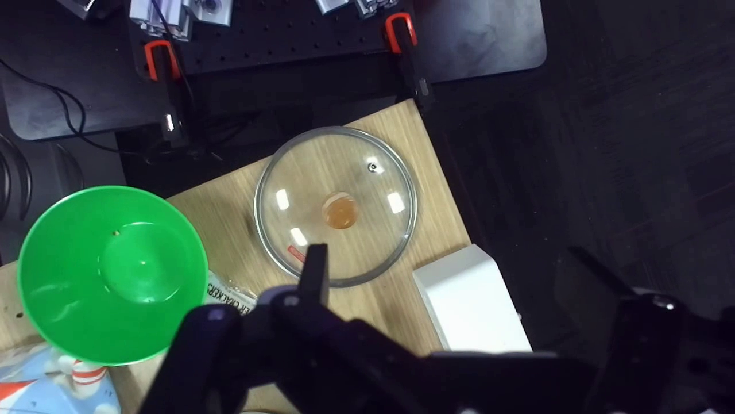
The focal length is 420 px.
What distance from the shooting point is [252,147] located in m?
0.778

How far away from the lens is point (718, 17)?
4.667 feet

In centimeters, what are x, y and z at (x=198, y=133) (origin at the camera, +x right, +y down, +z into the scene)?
(-19.0, -8.6, 47.5)

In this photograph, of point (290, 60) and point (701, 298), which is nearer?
point (290, 60)

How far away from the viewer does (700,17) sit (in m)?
1.409

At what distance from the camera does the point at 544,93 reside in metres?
1.321

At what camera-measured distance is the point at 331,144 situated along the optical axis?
0.451 m

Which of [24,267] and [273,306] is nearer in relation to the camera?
[273,306]

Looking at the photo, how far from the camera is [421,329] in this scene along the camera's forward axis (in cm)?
48.0

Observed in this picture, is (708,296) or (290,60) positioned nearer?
(290,60)

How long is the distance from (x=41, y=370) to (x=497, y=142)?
1.208 metres

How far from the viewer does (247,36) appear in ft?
1.473

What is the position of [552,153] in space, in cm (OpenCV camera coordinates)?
(58.7, -17.7, 133.6)

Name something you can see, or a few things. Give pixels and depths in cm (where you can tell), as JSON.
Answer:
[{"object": "white power box", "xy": [477, 305], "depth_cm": 42.5}, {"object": "glass lid", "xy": [368, 241]}]

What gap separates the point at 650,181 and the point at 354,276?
135.0 centimetres

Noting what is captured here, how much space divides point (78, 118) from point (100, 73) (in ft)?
0.171

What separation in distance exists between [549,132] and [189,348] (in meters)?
1.406

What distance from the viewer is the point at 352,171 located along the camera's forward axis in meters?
0.455
